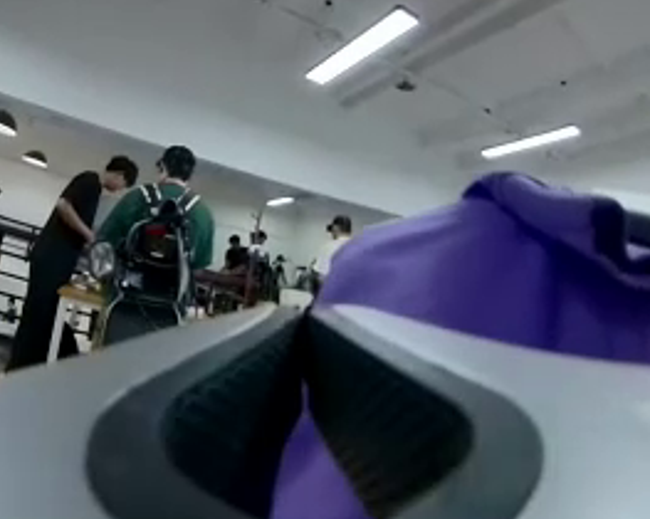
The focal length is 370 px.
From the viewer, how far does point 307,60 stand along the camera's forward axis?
364.5cm

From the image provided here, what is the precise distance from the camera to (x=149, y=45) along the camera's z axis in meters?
3.028

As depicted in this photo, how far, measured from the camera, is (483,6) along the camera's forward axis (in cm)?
253.6

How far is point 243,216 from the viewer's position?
5.546 metres

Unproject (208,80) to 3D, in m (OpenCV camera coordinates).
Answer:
(-1.205, -1.787, 3.394)

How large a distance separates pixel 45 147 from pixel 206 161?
3210mm

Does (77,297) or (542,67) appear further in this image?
(542,67)

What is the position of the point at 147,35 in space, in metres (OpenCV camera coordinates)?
(-1.810, -2.135, 2.997)

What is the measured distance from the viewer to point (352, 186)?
4426 millimetres

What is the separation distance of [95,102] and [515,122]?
4.772m

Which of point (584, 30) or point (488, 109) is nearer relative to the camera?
point (584, 30)

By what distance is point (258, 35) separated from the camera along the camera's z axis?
3.328m

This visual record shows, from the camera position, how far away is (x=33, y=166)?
453.8cm

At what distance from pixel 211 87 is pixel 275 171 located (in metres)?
1.130

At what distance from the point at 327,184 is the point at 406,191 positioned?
4.068 ft

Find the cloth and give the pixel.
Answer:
(557,282)

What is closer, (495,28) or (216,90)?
(495,28)

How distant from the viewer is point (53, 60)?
256.6 centimetres
